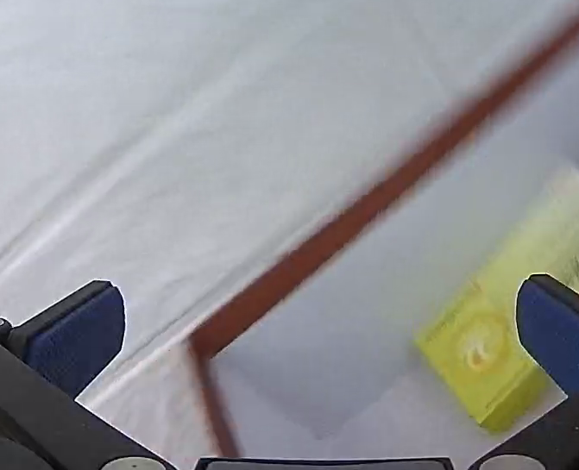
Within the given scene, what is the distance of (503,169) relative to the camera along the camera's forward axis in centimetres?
30.4

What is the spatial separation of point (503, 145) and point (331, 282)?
0.347ft

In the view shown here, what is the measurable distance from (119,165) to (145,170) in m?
0.011

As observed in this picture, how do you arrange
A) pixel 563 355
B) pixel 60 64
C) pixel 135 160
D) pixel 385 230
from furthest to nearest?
pixel 385 230 → pixel 135 160 → pixel 60 64 → pixel 563 355

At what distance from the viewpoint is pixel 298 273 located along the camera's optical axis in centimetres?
29.7

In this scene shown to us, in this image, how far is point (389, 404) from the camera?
0.330m

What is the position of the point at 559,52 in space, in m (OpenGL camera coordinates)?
(0.131, 0.086, -0.285)

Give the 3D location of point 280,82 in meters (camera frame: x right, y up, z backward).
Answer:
(-0.004, 0.064, -0.267)

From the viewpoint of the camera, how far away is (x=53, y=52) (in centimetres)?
23.7

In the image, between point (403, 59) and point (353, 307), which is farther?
point (353, 307)

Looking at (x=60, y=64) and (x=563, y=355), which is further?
(x=60, y=64)

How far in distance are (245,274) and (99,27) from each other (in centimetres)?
13.3

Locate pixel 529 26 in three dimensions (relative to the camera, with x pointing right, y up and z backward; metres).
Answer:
(0.116, 0.098, -0.285)

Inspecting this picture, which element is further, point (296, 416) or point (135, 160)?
point (296, 416)

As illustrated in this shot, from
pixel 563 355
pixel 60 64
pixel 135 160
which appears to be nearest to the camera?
pixel 563 355

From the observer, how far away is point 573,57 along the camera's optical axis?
289 mm

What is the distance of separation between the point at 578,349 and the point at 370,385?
0.225 meters

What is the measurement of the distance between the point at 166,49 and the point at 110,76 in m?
0.025

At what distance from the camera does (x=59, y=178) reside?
26.2 centimetres

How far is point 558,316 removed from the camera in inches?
4.90

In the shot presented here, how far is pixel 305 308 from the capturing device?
0.305 m

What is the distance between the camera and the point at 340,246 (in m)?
0.296

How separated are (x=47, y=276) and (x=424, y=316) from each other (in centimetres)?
18.5
